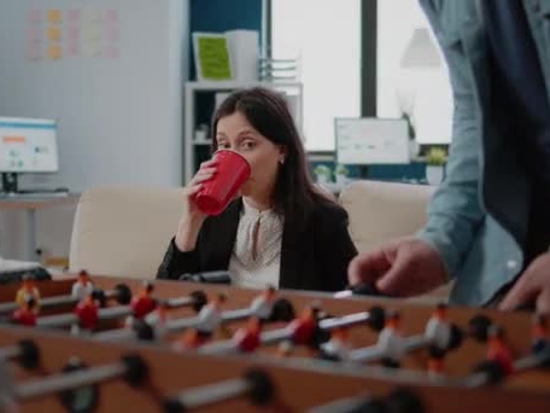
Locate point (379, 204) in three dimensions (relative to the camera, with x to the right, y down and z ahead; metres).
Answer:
(0.35, -0.01, 2.96)

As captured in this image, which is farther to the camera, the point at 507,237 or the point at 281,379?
the point at 507,237

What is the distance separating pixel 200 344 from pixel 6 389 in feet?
1.36

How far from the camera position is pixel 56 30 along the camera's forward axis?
511 centimetres

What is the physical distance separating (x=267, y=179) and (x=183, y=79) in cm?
349

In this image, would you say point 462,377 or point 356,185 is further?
point 356,185

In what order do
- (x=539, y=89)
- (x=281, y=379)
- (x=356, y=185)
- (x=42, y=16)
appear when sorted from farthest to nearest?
(x=42, y=16)
(x=356, y=185)
(x=539, y=89)
(x=281, y=379)

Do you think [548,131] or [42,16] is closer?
[548,131]

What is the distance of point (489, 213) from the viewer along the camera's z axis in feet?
4.34

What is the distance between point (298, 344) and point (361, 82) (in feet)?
17.6

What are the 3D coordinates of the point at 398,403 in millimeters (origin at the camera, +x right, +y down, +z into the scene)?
(93, 149, 671)

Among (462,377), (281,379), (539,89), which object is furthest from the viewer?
(539,89)

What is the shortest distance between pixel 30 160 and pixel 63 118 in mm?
492

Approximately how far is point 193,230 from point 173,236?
0.54 m

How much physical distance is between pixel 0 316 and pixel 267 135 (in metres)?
1.46

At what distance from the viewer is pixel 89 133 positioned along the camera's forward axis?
514 centimetres

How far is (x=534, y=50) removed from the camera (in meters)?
1.28

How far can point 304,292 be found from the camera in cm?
127

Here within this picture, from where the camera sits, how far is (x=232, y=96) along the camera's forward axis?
8.63 ft

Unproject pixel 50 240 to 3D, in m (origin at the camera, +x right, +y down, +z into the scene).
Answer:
(-1.30, 0.20, 5.11)

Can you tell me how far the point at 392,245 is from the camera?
4.35 ft

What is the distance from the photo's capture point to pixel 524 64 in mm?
1295

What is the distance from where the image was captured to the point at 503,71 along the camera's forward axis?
1321 millimetres
